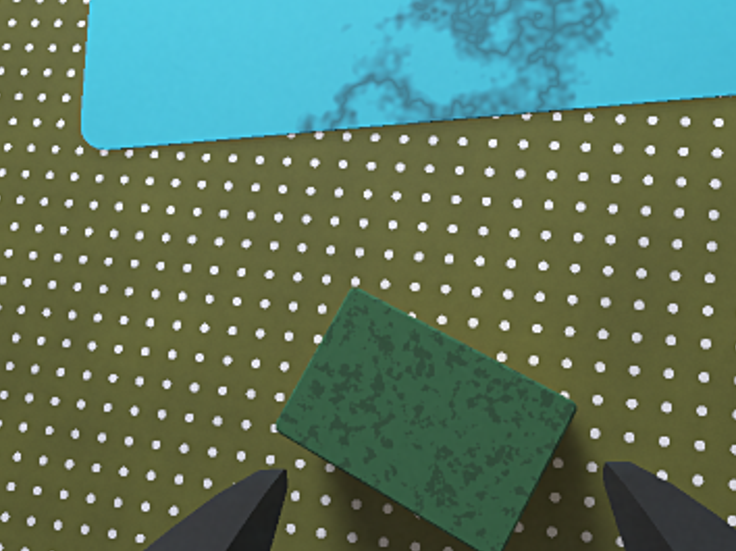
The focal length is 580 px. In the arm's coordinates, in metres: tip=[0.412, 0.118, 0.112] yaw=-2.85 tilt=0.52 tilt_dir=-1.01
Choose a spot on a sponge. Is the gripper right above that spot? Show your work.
Sponge: at (427, 421)
Where the gripper would land: (474, 455)
Offset right in the picture ≈ -0.016 m
Offset up in the picture ≈ 0.011 m
Picture right, in the arm's axes = (cos(yaw), sin(yaw)) = (cos(-2.85), sin(-2.85)) = (-0.958, -0.287)
Picture up, in the arm's axes = (-sin(yaw), cos(yaw)) = (0.287, -0.958)
Move = offset right × picture right + offset up × picture up = -0.016 × (-0.958, -0.287) + 0.011 × (0.287, -0.958) = (0.018, -0.006) m
Goal = tip + move = (0.412, 0.118) + (0.018, -0.006) = (0.430, 0.112) m
Distance to move = √(0.018² + (-0.006)²) = 0.019 m
Lined up (within 0.02 m)? 0.019 < 0.02, so yes
